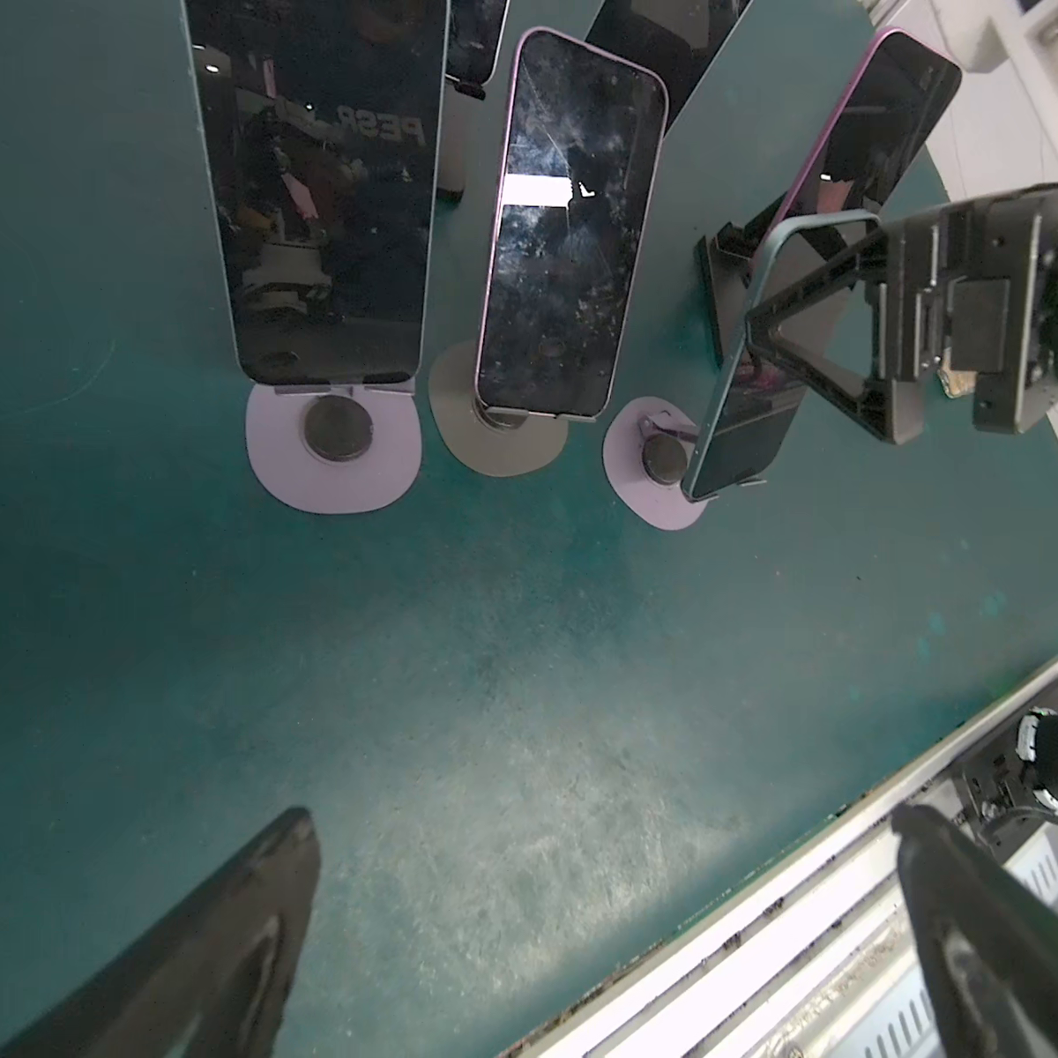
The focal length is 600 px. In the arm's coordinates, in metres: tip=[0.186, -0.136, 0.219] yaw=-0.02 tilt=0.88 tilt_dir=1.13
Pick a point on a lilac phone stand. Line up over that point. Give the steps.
Lilac phone stand: pixel (647, 443)
Where the gripper would land: (392, 764)
Error right in the image ≈ 0.143 m
Error up in the image ≈ 0.180 m
Image right, in the arm's axes = (cos(yaw), sin(yaw)) = (cos(-0.02), sin(-0.02)) = (1.000, -0.020)
Image up, in the arm's axes = (-sin(yaw), cos(yaw)) = (0.020, 1.000)
Move = error right × image right + error up × image up = 0.143 × (1.000, -0.020) + 0.180 × (0.020, 1.000) = (0.147, 0.177) m
New position = tip + move = (0.186, -0.136) + (0.147, 0.177) = (0.333, 0.041) m
Distance to move = √(0.147² + 0.177²) = 0.230 m
Already lined up (within 0.02 m)? 0.230 ≥ 0.02, so no
